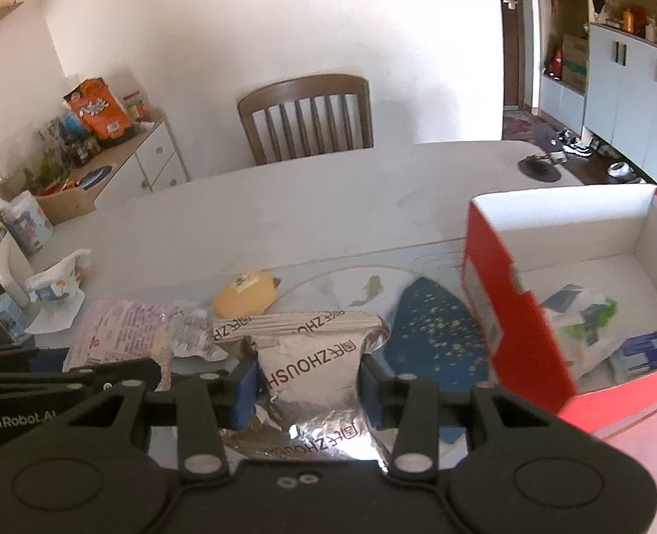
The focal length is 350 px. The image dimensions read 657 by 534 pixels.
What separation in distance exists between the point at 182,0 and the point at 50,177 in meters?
0.718

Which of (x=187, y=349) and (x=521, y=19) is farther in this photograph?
(x=521, y=19)

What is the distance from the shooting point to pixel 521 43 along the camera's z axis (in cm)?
230.6

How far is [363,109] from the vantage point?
112.7 centimetres

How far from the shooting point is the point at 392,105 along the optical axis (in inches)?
47.45

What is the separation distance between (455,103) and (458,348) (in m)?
1.182

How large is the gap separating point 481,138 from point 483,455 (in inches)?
58.60

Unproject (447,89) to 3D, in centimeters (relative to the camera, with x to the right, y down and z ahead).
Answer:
(45.4, -66.4, 116.3)

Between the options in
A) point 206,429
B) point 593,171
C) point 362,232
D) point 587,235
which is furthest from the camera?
point 593,171

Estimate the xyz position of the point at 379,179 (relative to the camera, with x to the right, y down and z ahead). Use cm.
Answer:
(8.5, -14.3, 56.6)

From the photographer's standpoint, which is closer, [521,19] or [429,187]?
[429,187]

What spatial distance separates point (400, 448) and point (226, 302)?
31.8 cm

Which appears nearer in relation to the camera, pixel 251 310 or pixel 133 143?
pixel 251 310

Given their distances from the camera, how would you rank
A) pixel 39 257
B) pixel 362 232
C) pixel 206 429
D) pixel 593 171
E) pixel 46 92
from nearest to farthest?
pixel 206 429, pixel 362 232, pixel 39 257, pixel 46 92, pixel 593 171

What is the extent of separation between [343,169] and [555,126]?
277.9 cm

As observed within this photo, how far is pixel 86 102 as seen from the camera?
85.5 centimetres

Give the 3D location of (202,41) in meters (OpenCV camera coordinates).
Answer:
(-0.418, -0.777, 0.985)

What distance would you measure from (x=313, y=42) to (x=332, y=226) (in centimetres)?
89.6

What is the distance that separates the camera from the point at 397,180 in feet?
1.828

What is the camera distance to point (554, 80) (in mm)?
2159

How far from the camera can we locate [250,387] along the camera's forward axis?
0.106m

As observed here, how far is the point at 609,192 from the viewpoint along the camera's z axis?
29.7 cm

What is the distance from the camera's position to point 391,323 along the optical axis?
0.357 m
